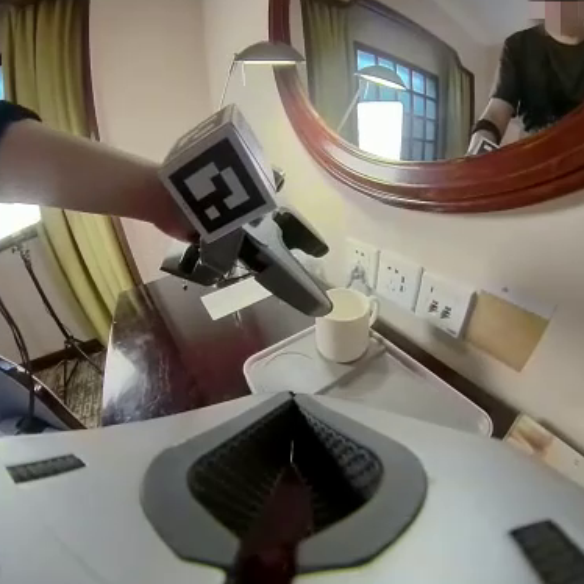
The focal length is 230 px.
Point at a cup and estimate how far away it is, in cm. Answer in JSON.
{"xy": [344, 325], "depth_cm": 32.1}
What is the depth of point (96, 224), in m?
1.019
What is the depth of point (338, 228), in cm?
53.4
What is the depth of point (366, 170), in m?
0.380
